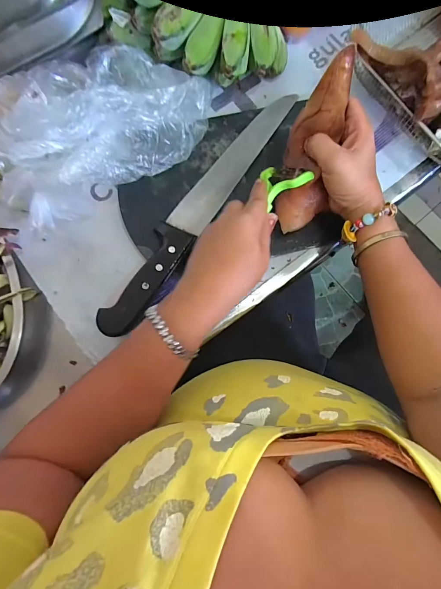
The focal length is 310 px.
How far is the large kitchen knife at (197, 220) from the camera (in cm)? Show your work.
Edges: (281, 97), (108, 337)
Physical span parallel to the image plane ≈ 35.4 cm
Span in pixels = √((281 − 108)² + (337 − 97)²) = 296 px
Depth = focal length × physical span ÷ span in pixels = 310 × 35.4 ÷ 296 = 37.1 cm
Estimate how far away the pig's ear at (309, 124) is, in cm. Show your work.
Edges: (341, 50), (299, 229)
Physical span parallel to the image plane ≈ 19.9 cm
Span in pixels = √((341 − 299)² + (229 − 50)²) = 184 px
Depth = focal length × physical span ÷ span in pixels = 310 × 19.9 ÷ 184 = 33.5 cm
